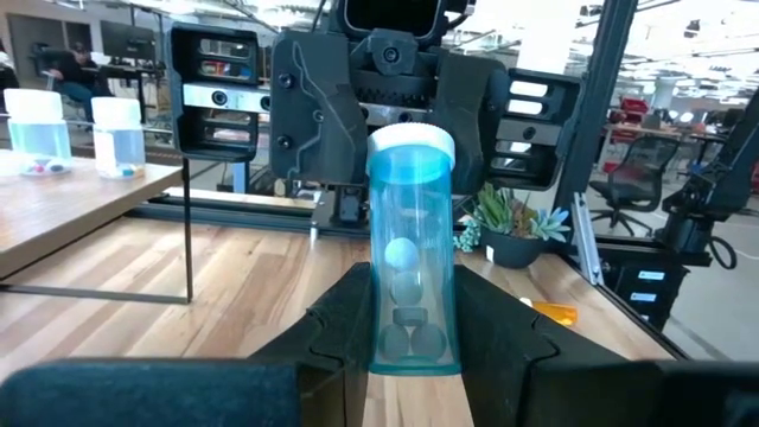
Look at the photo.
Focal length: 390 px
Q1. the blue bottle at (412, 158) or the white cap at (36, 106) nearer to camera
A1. the blue bottle

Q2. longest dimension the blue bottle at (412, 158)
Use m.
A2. roughly 0.063 m

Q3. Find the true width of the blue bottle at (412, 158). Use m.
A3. roughly 0.021 m

